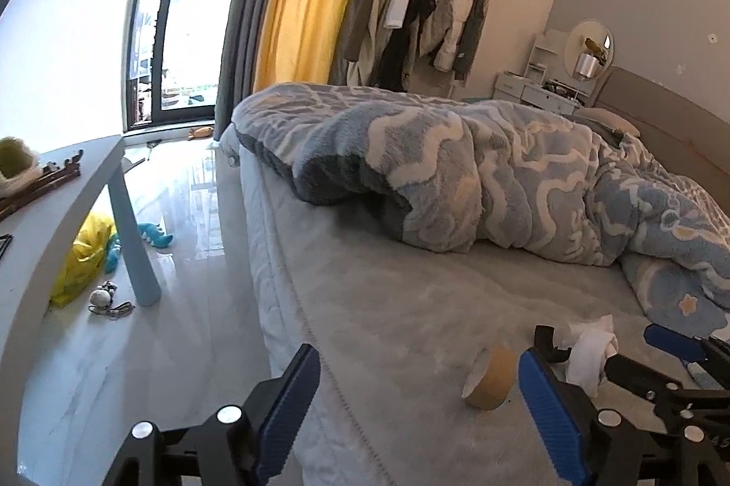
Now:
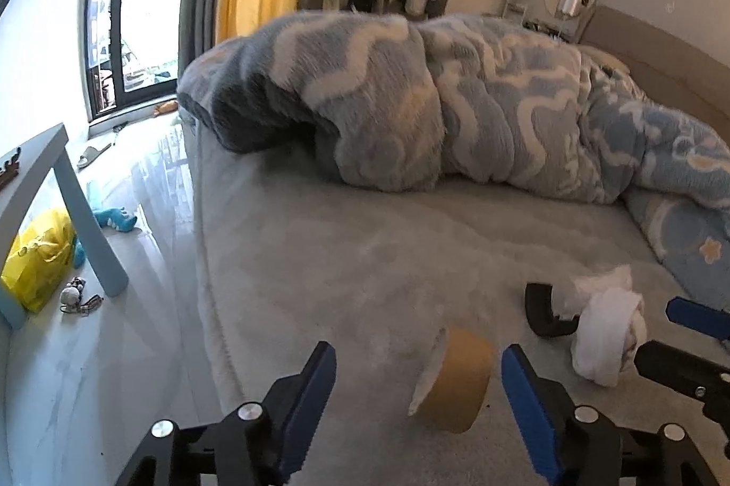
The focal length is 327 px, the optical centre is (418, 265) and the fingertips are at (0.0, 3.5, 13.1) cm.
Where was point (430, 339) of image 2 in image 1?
[472, 356]
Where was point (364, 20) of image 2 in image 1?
[433, 119]
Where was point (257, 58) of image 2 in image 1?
[356, 141]
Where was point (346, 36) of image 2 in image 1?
[422, 134]
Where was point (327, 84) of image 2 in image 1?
[408, 172]
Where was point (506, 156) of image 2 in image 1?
[526, 229]
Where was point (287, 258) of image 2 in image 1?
[368, 296]
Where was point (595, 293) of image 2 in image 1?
[583, 332]
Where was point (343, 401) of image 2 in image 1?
[415, 392]
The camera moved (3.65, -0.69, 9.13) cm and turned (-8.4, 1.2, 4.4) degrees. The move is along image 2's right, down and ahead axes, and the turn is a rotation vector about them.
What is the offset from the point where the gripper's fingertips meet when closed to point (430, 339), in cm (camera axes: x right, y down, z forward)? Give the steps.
In image 1: (472, 356)
Lens distortion: too large to triangulate
Depth by eye ≈ 18.1 cm
Right of the camera = (x - centre x) × depth / focal length = (430 - 418) × 18.1 / 327 = 0.7 cm
Down from the camera = (y - centre y) × depth / focal length = (339 - 265) × 18.1 / 327 = 4.1 cm
Offset = (right, down, depth) - fingertips = (0.7, 4.1, 18.1) - (0.0, 3.5, 13.1) = (0.7, 0.6, 5.0) cm
Would closing now pinch that exact spot? no
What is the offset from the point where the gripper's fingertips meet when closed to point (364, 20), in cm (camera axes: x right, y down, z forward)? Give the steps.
In image 1: (433, 119)
Lens distortion: too large to triangulate
Depth by eye ≈ 19.3 cm
Right of the camera ≈ -4.0 cm
Down from the camera ≈ -18.4 cm
Offset = (right, down, depth) - fingertips = (-4.0, -18.4, 19.3) - (0.0, 3.5, 13.1) = (-4.0, -21.9, 6.2) cm
Would closing now pinch that exact spot? no
